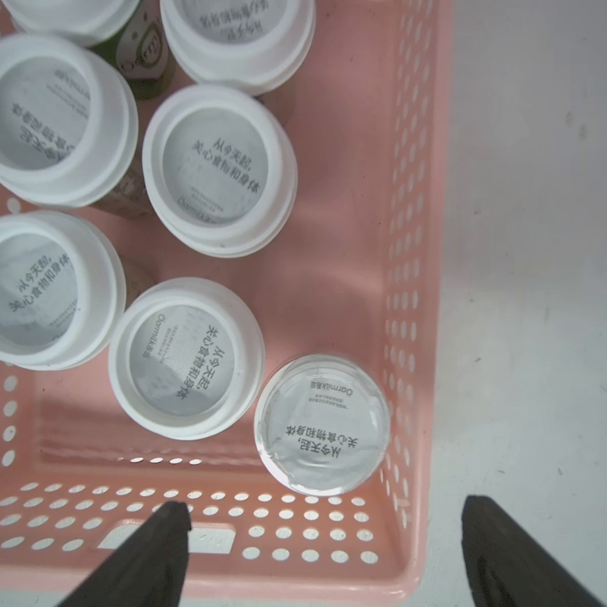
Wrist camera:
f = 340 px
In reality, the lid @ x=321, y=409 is 69 millimetres wide.
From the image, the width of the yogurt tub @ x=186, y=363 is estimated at 72 millimetres.
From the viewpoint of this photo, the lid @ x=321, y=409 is 172 millimetres away.
